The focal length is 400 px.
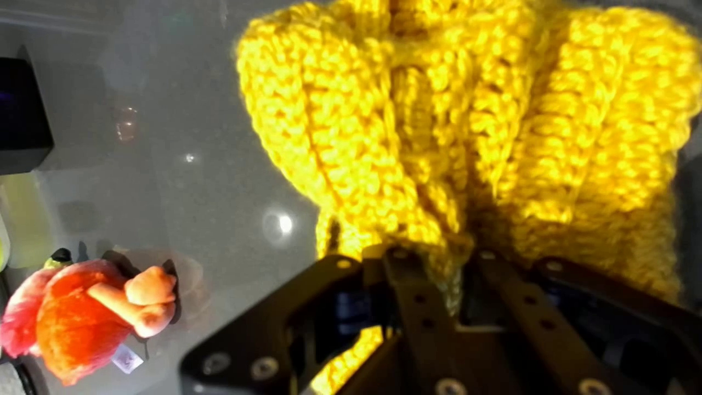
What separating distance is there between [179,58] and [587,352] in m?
0.289

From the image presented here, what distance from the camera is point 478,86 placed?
0.404ft

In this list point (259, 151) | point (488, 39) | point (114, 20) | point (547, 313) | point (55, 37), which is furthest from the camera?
point (55, 37)

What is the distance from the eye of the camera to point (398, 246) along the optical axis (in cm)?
12.9

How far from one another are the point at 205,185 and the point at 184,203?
3.5cm

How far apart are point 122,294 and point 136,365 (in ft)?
0.437

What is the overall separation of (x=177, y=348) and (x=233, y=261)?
13.9cm

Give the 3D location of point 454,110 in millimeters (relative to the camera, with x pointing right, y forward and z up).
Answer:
(32, 123, 27)

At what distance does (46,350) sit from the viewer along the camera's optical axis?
1.057 feet

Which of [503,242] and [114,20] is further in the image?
[114,20]

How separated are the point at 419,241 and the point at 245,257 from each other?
17.8 centimetres

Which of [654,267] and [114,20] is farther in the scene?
[114,20]

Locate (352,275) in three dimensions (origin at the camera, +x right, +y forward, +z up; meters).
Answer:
(0.000, 0.115, -0.022)

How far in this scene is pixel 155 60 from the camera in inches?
11.71

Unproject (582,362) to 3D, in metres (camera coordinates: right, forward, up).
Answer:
(0.043, 0.075, -0.031)

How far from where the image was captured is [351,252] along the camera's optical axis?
141 mm

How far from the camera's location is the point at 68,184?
44.7 centimetres

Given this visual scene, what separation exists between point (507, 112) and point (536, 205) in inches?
1.18

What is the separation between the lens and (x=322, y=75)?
118 mm

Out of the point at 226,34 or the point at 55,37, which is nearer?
the point at 226,34

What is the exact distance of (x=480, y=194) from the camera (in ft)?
0.429

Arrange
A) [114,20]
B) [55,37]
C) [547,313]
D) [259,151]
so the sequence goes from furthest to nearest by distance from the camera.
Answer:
[55,37] > [114,20] > [259,151] > [547,313]

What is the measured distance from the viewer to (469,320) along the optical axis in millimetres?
128
